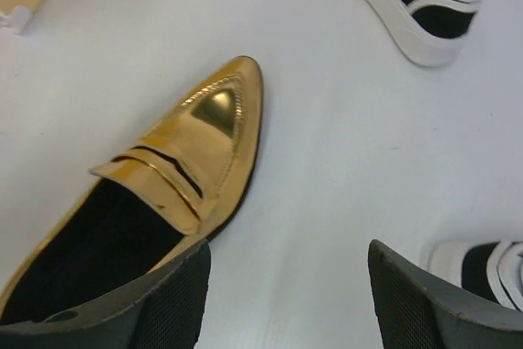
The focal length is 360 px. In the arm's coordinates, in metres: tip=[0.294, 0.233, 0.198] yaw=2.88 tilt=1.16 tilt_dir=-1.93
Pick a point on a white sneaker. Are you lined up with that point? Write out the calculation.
White sneaker: pixel (427, 13)
Where the gripper would land if lowered vertically: (245, 277)
Gap right in the image ≈ 0.179 m
Gap up in the image ≈ 0.274 m
Image right, in the arm's axes = (cos(yaw), sin(yaw)) = (cos(2.88), sin(2.88)) = (-0.966, 0.259)
Image up, in the arm's axes = (-sin(yaw), cos(yaw)) = (-0.259, -0.966)
Move = gap right × image right + gap up × image up = 0.179 × (-0.966, 0.259) + 0.274 × (-0.259, -0.966) = (-0.244, -0.218) m
Goal = tip + move = (0.294, 0.233) + (-0.244, -0.218) = (0.050, 0.015) m
Distance to move = √((-0.244)² + (-0.218)²) = 0.327 m
Lined up (within 0.02 m)? 0.327 ≥ 0.02, so no
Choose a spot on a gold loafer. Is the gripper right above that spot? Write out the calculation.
Gold loafer: pixel (168, 193)
Where the gripper would land if lowered vertically: (245, 277)
Gap right in the image ≈ -0.062 m
Gap up in the image ≈ 0.049 m
Image right, in the arm's axes = (cos(yaw), sin(yaw)) = (cos(2.88), sin(2.88)) = (-0.966, 0.259)
Image up, in the arm's axes = (-sin(yaw), cos(yaw)) = (-0.259, -0.966)
Move = gap right × image right + gap up × image up = -0.062 × (-0.966, 0.259) + 0.049 × (-0.259, -0.966) = (0.047, -0.063) m
Goal = tip + move = (0.294, 0.233) + (0.047, -0.063) = (0.341, 0.170) m
Distance to move = √(0.047² + (-0.063)²) = 0.079 m
Lined up (within 0.02 m)? 0.079 ≥ 0.02, so no
